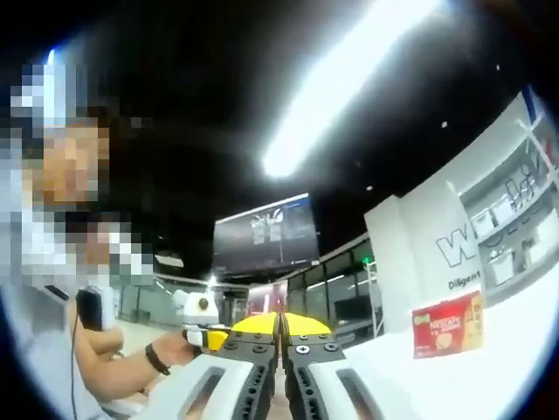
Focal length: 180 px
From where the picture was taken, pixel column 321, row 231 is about three hundred forty-eight centimetres away.
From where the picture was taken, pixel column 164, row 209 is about two hundred seventy-nine centimetres away.
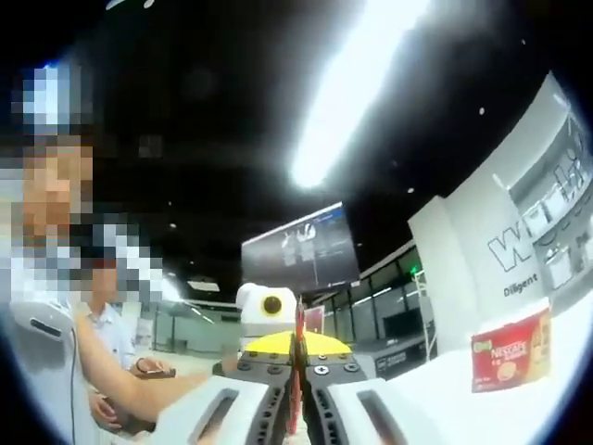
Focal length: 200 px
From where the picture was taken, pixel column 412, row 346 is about one hundred eighty-five centimetres away.
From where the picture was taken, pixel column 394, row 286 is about three hundred sixty-two centimetres away.
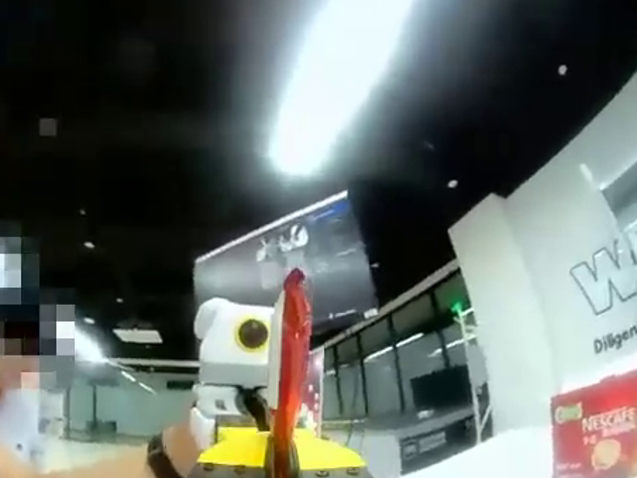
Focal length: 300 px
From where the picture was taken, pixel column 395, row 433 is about one hundred seventy-four centimetres away.
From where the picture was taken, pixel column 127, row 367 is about four hundred eleven centimetres away.
